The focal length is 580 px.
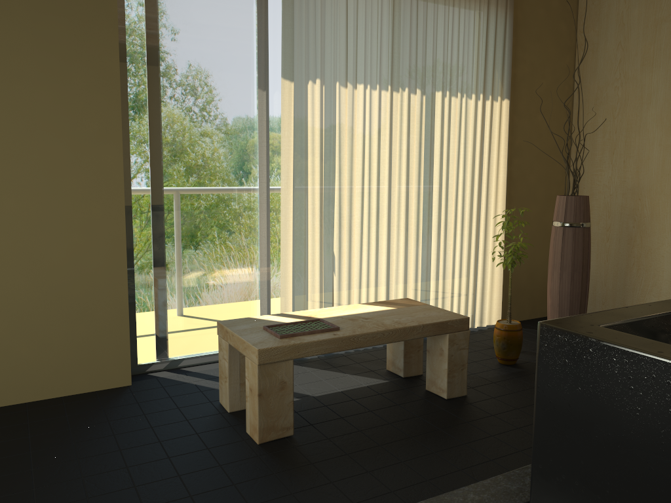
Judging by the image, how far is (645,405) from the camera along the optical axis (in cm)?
115

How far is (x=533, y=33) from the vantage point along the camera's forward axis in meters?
4.16

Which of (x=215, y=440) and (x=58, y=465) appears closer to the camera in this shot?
(x=58, y=465)

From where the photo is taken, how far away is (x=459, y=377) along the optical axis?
2863 millimetres

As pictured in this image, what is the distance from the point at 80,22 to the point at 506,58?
2704mm

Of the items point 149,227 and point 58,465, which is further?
point 149,227

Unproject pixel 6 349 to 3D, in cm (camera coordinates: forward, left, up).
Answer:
(272, 154, -50)

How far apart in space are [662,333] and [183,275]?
2.47 meters

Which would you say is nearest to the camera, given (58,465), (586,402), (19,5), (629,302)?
(586,402)

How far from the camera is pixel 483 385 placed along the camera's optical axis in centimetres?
304

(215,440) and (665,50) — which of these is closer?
(215,440)

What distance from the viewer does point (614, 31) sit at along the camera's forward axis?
410 cm

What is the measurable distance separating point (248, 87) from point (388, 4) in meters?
1.00

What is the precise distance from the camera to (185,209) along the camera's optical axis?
3.24m

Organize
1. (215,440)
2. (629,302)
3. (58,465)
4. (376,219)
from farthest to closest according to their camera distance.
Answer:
(629,302) > (376,219) > (215,440) > (58,465)

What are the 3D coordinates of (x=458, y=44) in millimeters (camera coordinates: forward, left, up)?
(3781, -800, 1288)

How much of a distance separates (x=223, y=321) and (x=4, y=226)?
1088 millimetres

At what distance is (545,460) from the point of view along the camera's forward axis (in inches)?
54.2

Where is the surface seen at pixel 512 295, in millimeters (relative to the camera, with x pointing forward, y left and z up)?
(4329, -1321, -395)

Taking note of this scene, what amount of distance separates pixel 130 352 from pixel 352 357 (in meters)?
1.28

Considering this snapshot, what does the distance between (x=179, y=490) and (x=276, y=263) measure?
173 cm

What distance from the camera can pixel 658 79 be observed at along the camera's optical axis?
384 cm

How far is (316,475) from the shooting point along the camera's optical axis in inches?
83.5
